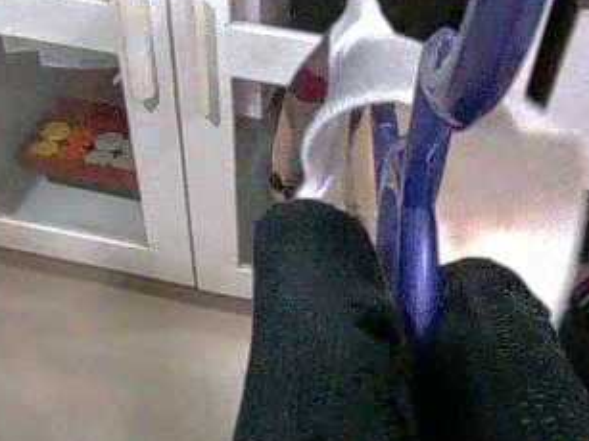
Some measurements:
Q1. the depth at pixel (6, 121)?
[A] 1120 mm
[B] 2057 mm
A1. [A]

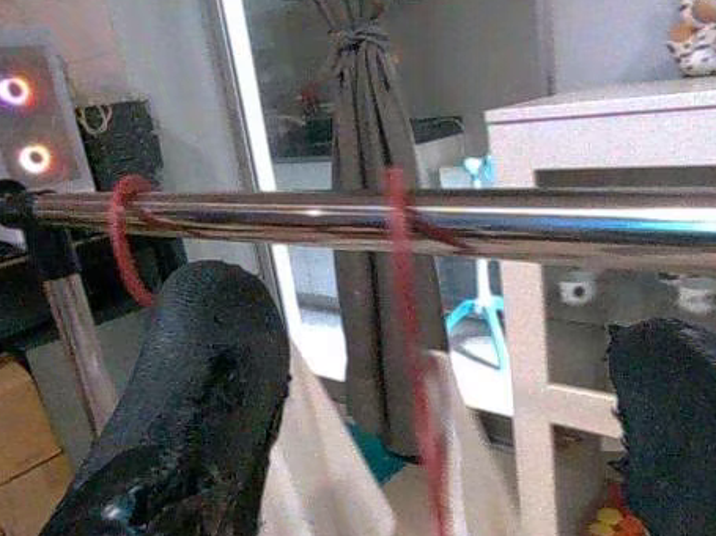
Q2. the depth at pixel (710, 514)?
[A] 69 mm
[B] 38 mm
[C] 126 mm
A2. [A]

